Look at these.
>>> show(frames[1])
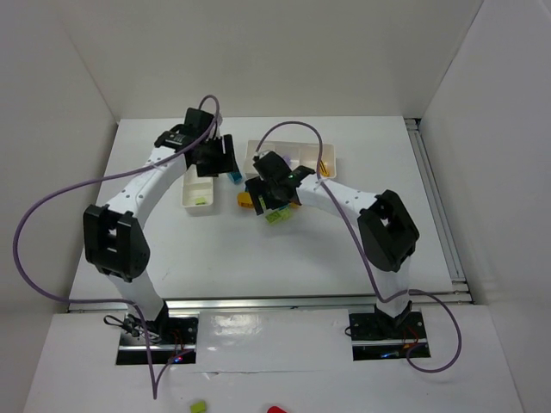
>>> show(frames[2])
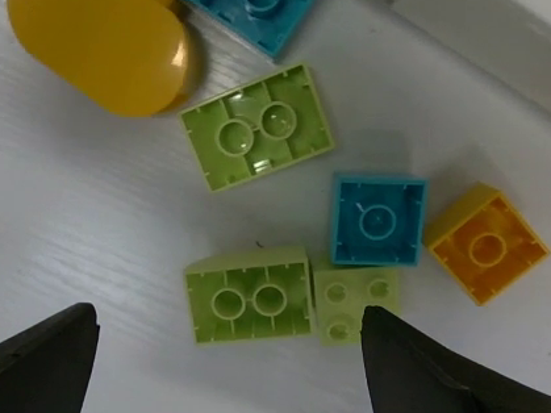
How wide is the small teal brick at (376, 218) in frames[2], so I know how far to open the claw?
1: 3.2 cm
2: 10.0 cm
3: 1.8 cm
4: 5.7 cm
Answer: 1
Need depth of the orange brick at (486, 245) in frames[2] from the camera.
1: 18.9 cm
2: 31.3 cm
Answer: 1
